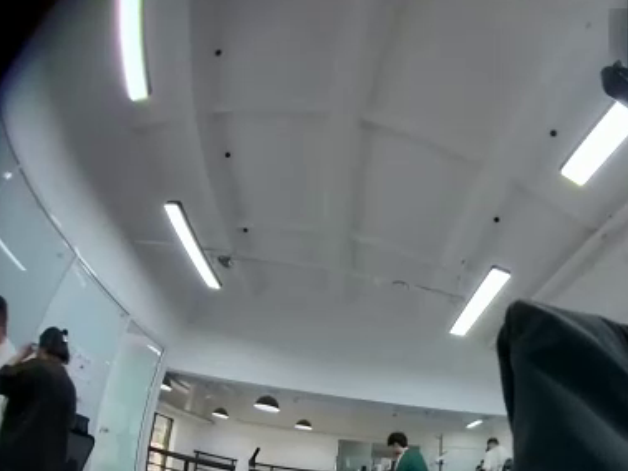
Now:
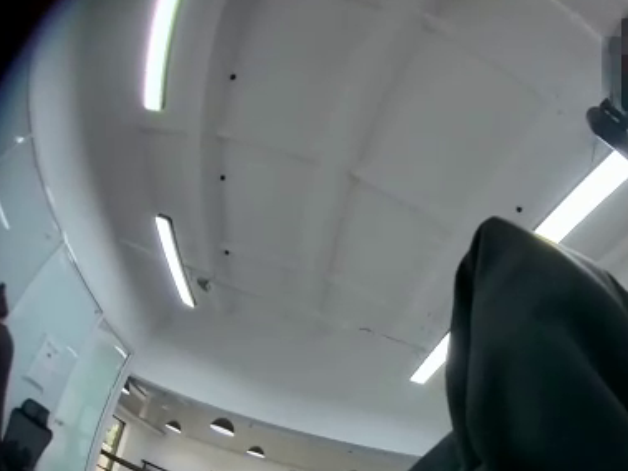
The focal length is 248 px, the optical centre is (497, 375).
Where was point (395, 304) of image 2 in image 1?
[426, 255]
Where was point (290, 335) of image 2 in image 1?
[323, 303]
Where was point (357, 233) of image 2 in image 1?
[378, 182]
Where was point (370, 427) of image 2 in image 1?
[413, 385]
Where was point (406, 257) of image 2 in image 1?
[434, 201]
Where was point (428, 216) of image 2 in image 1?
[453, 152]
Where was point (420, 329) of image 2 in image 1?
[456, 278]
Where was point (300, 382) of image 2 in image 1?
[339, 348]
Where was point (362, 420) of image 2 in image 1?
[404, 379]
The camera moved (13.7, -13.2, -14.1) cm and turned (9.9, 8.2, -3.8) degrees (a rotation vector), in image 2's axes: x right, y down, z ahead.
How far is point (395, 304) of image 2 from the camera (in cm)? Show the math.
Same point in image 1: (426, 255)
Lens distortion: too large to triangulate
Depth by eye ~ 310.2 cm
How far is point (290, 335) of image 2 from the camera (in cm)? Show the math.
Same point in image 1: (323, 303)
Lens distortion: too large to triangulate
Depth by eye ~ 328.6 cm
